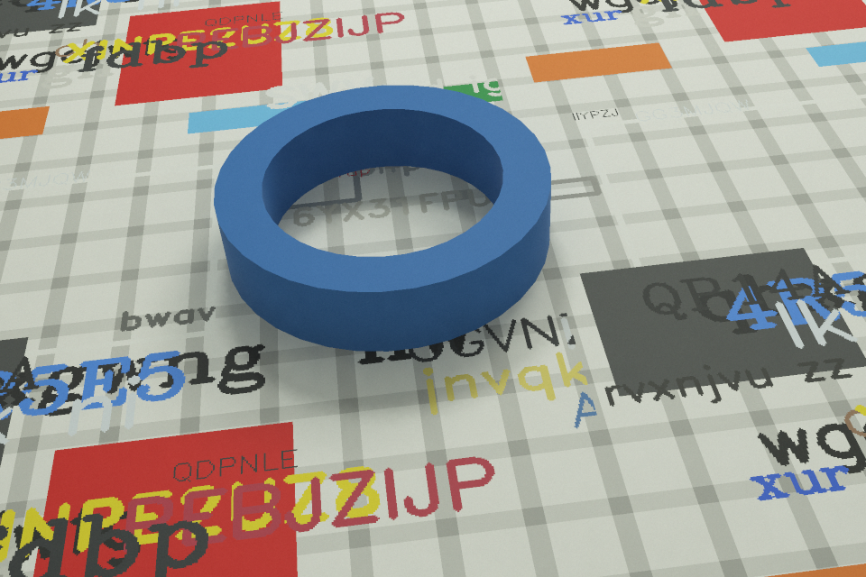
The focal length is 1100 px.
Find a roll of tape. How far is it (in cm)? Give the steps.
Pixel: (393, 285)
Endpoints: (217, 218), (549, 218)
Apparent size = 549 - 217 = 332 px
True size: about 10.1 cm
Depth = focal length * true size / apparent size = 1100 * 10.1 / 332 = 33.5 cm
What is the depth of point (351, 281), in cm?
31.0
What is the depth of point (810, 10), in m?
0.454
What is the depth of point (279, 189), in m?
0.364
